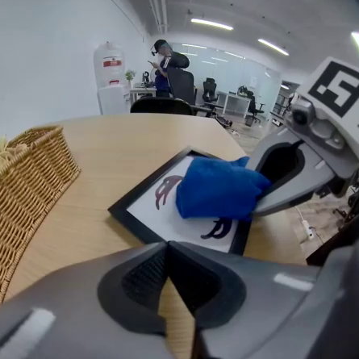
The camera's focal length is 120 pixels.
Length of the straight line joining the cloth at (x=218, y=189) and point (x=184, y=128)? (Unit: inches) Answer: 11.7 in.
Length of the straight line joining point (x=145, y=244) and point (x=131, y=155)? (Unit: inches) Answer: 7.1 in.
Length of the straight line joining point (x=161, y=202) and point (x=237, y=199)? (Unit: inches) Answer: 3.5 in.
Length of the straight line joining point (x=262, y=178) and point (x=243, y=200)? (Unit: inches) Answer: 1.4 in.
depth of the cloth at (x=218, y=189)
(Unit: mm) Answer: 117 mm.
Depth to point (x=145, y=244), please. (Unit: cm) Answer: 11.0 cm.
